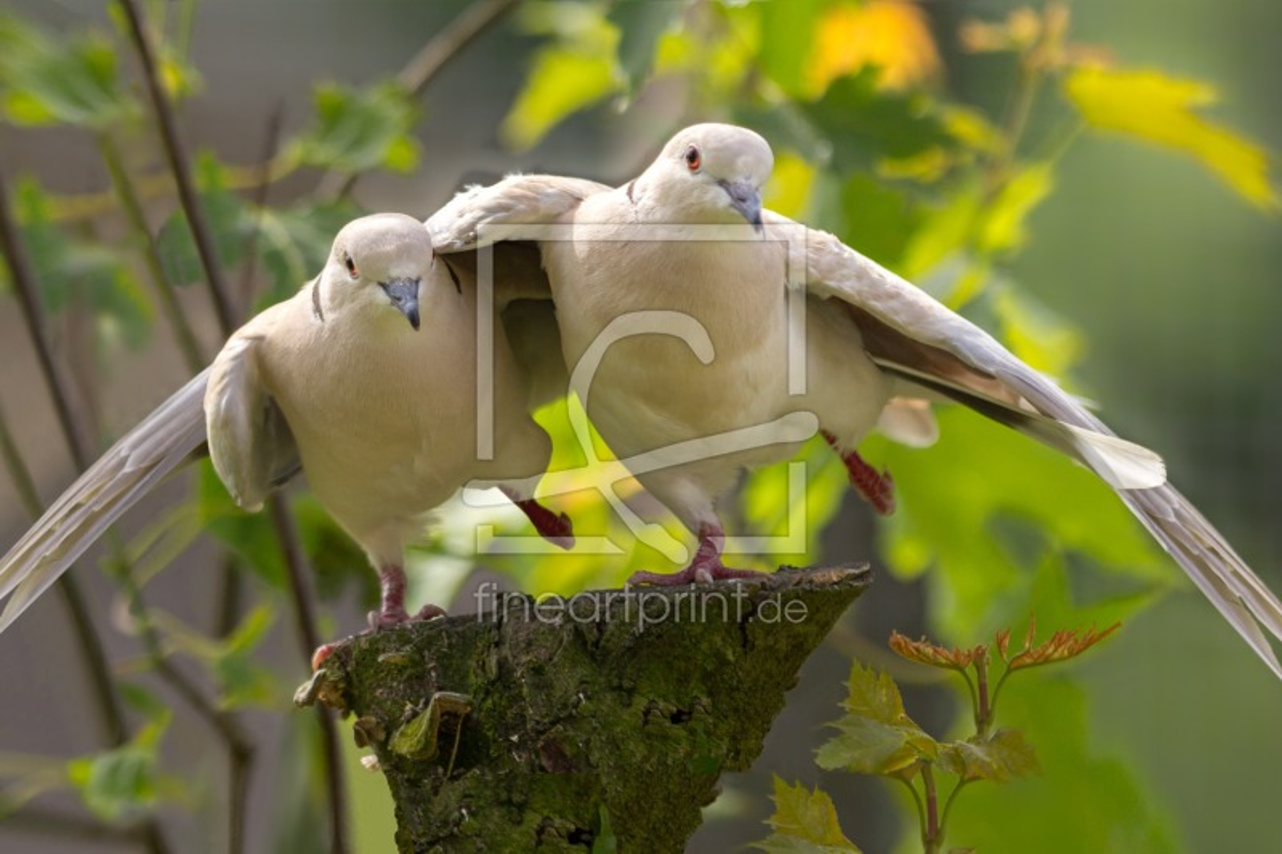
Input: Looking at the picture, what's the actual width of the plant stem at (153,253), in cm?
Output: 0.6 cm
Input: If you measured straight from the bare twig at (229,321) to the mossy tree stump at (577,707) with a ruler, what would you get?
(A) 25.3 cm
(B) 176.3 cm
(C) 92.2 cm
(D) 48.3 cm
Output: A
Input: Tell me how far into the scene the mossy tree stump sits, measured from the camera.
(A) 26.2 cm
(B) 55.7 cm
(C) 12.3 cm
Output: B
